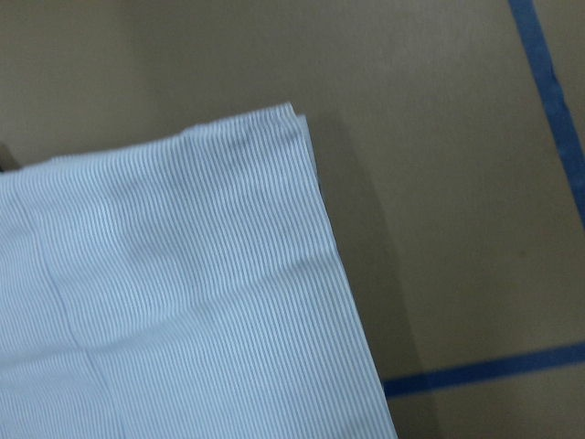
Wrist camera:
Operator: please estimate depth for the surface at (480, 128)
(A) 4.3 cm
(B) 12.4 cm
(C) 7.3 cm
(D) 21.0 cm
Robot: (D)
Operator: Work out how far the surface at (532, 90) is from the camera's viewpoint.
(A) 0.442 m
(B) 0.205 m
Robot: (B)
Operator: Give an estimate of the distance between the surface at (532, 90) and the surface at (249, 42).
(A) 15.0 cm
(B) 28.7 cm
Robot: (A)
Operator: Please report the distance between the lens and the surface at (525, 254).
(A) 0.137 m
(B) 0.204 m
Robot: (B)
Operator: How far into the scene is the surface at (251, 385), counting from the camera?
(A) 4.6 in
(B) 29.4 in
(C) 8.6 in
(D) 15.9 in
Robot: (C)
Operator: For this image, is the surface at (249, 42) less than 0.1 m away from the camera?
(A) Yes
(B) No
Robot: (B)
